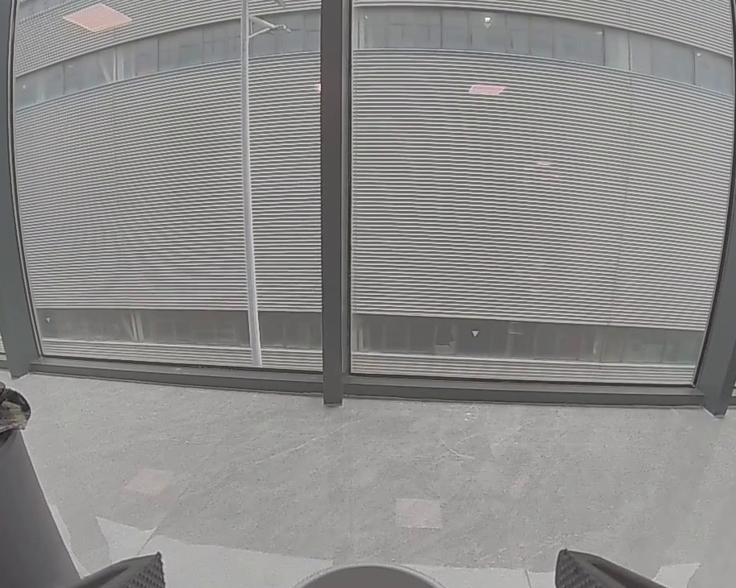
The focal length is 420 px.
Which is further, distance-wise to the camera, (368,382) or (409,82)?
(368,382)

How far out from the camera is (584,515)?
0.84 metres

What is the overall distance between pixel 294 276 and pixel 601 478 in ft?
3.79

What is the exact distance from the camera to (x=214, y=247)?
4.790 ft

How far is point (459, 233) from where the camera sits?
1381 millimetres

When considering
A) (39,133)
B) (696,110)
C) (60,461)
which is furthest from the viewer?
(39,133)

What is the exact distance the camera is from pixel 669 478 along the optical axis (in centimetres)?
95.2

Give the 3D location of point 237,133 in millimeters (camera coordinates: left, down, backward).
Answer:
(438, -556, -1362)

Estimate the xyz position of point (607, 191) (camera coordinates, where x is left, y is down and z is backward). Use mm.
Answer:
(-812, -365, -1315)

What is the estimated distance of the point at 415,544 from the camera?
77.4 centimetres

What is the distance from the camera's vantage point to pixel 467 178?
1339 mm

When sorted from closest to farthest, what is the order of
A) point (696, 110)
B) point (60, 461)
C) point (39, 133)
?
point (60, 461)
point (696, 110)
point (39, 133)

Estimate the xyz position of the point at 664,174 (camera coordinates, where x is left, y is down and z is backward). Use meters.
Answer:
(-1.037, -0.446, -1.286)

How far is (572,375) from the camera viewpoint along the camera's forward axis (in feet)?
4.82

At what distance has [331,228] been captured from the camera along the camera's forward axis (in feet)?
4.26

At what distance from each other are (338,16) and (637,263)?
1.28 m

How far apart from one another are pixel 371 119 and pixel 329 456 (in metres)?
1.04

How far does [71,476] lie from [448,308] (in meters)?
1.29

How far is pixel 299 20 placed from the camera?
126.3 cm

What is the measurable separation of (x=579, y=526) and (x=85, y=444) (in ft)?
4.58

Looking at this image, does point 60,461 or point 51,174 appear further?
point 51,174

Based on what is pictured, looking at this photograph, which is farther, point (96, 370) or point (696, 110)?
point (96, 370)

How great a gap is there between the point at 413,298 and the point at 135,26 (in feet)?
4.71
